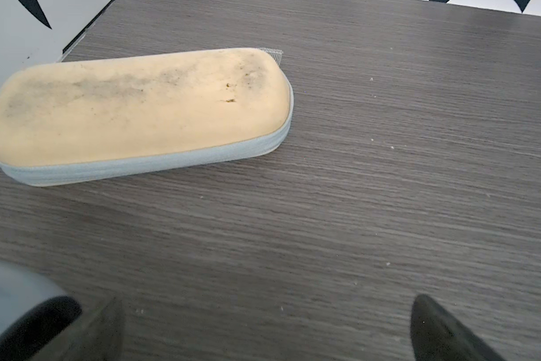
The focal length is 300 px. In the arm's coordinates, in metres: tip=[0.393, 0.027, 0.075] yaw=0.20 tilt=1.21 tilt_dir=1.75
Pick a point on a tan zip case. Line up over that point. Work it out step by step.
Tan zip case: at (140, 111)
Going straight down, the gripper lands at: (253, 351)
Error right in the picture ≈ -0.067 m
Error up in the picture ≈ 0.102 m
Picture right, in the arm's axes = (cos(yaw), sin(yaw)) = (cos(0.20), sin(0.20)) = (0.980, 0.199)
Picture up, in the arm's axes = (-sin(yaw), cos(yaw)) = (-0.199, 0.980)
Move = error right × picture right + error up × picture up = -0.067 × (0.980, 0.199) + 0.102 × (-0.199, 0.980) = (-0.086, 0.087) m
Goal = tip + move = (0.393, 0.027) + (-0.086, 0.087) = (0.307, 0.114) m
Length of the move = √((-0.086)² + 0.087²) = 0.122 m
Lined up already (within 0.02 m)? 0.122 ≥ 0.02, so no
